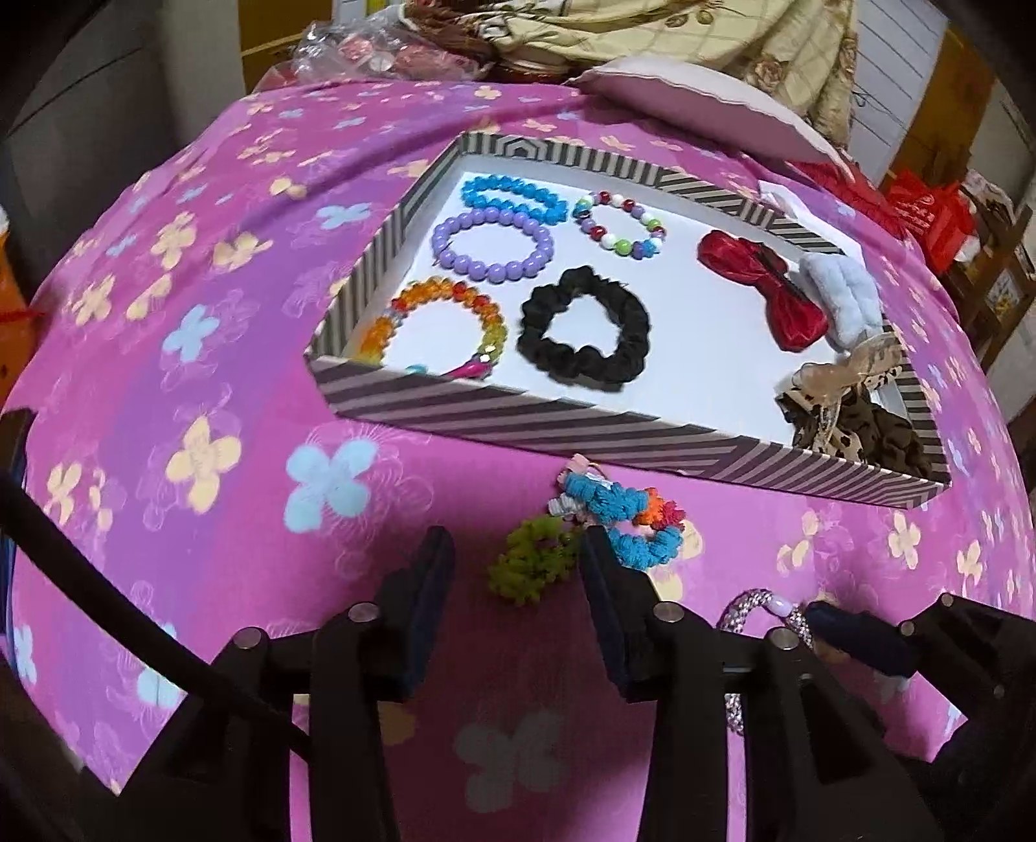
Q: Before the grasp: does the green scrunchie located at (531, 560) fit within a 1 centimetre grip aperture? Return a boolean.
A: False
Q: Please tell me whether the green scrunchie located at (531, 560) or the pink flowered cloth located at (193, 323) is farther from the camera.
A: pink flowered cloth
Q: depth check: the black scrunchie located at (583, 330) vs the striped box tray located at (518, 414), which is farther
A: black scrunchie
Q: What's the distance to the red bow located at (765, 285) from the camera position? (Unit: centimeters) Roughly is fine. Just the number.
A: 22
